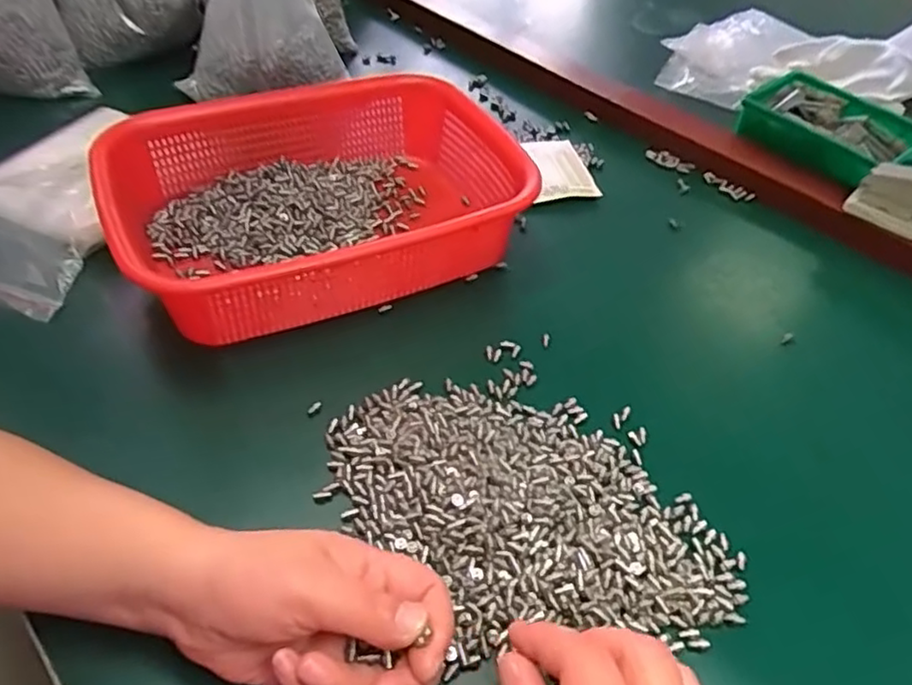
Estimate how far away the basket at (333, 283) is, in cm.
51.5
